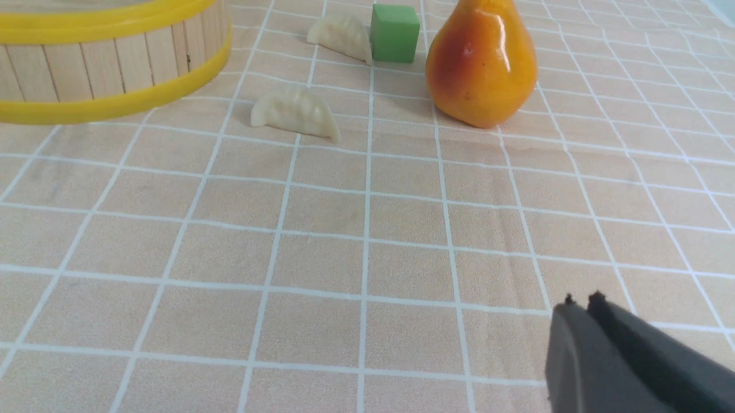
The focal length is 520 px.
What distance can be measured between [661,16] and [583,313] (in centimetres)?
59.6

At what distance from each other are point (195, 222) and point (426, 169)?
147mm

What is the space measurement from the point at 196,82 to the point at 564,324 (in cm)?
32.8

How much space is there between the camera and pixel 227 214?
292 mm

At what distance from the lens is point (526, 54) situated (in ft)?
1.151

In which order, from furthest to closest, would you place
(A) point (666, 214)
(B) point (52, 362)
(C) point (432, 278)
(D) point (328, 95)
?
(D) point (328, 95), (A) point (666, 214), (C) point (432, 278), (B) point (52, 362)

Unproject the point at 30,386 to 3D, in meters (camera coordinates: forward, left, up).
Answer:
(0.211, 0.137, -0.070)

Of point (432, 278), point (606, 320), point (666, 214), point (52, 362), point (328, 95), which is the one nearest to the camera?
point (606, 320)

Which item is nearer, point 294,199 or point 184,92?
point 294,199

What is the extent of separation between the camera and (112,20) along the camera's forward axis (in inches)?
11.68

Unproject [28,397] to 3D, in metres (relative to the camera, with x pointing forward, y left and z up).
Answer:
(0.208, 0.136, -0.073)

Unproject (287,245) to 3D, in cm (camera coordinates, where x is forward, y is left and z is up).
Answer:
(28.1, 4.4, -1.7)

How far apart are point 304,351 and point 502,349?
0.304 feet

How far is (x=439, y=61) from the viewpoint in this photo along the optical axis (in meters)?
0.359

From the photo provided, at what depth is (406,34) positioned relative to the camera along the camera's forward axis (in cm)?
42.3

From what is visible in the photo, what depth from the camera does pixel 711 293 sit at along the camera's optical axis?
0.940 feet

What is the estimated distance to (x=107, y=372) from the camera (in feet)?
0.720

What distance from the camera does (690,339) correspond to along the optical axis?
262mm

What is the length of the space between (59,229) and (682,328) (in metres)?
0.325

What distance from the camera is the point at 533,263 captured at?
0.950 feet

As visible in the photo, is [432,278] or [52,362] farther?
[432,278]

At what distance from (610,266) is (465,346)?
107 mm

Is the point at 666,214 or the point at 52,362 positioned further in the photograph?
the point at 666,214
